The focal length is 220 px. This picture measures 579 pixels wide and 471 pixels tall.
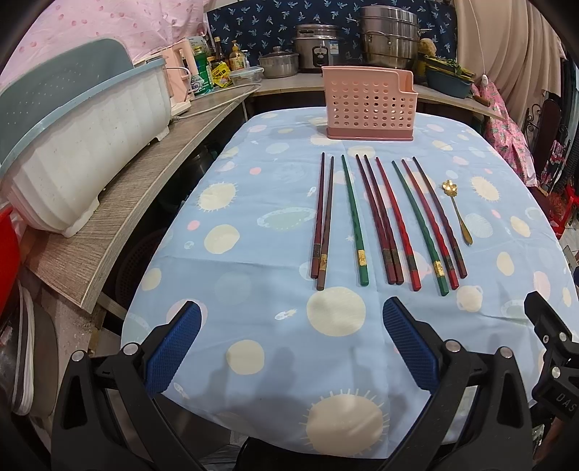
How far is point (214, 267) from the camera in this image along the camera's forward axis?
244mm

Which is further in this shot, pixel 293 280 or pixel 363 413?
pixel 293 280

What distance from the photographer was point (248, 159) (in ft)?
1.286

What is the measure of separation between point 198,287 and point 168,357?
0.166 meters

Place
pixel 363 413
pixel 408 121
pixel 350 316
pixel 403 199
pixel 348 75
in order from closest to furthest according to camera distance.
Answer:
pixel 363 413, pixel 350 316, pixel 403 199, pixel 348 75, pixel 408 121

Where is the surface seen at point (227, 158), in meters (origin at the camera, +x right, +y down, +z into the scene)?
(-0.124, -0.149, 0.409)

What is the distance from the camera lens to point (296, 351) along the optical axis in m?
0.174

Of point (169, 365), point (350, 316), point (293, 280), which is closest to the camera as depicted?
point (169, 365)

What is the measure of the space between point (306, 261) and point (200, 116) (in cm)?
45.4

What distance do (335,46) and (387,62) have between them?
0.819 ft

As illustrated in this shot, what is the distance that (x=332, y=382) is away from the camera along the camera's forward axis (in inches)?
5.94

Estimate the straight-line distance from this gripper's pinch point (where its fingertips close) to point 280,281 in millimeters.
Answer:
94

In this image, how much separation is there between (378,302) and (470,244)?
5.89 inches

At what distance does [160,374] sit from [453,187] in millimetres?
387

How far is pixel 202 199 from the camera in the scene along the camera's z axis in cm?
33.4

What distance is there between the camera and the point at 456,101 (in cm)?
56.2

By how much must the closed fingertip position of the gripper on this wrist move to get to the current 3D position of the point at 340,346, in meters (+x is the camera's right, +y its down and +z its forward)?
(0.044, 0.062, 0.041)

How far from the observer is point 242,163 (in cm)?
38.8

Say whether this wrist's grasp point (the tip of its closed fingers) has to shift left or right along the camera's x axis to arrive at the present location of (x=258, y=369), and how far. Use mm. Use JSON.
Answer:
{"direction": "left", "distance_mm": 27}

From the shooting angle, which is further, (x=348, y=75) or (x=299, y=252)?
(x=348, y=75)

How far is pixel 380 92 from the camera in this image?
322mm

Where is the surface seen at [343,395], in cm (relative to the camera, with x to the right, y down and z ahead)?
(4.3, 13.0, 14.2)

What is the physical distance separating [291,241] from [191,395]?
0.644ft

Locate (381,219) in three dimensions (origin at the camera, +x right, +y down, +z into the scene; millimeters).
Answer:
(113, -19, 258)

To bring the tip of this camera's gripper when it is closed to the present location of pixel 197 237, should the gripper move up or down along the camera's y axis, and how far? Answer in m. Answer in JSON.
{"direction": "up", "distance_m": 0.031}

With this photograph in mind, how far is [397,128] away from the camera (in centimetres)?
37.3

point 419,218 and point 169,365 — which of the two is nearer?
point 169,365
